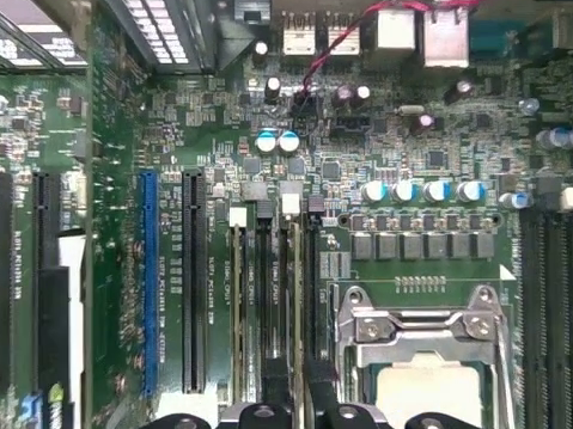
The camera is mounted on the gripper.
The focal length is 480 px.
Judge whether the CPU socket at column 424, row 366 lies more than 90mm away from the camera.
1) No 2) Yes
2) Yes
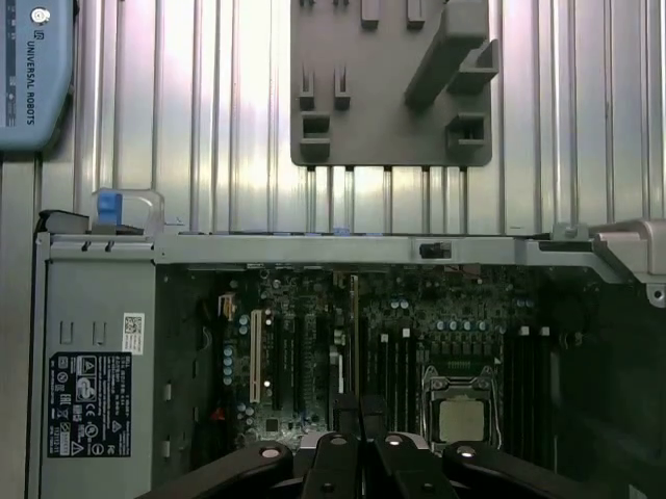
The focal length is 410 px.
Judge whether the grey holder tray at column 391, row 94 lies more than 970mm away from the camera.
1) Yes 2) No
2) No
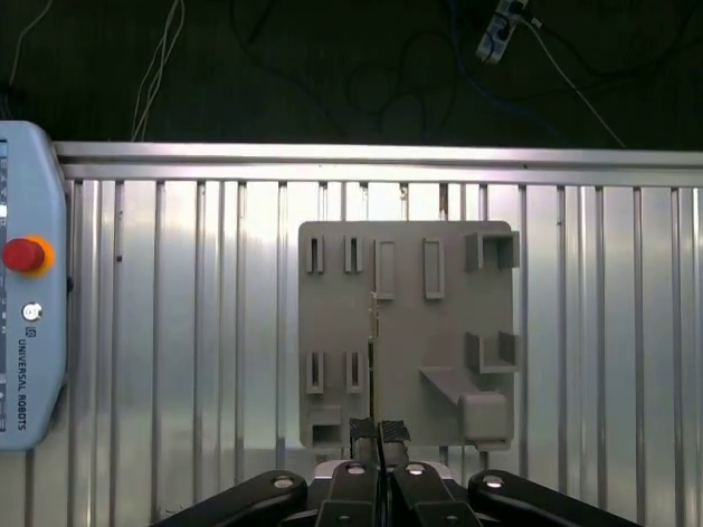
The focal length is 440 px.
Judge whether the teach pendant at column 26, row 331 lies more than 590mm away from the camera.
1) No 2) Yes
1) No
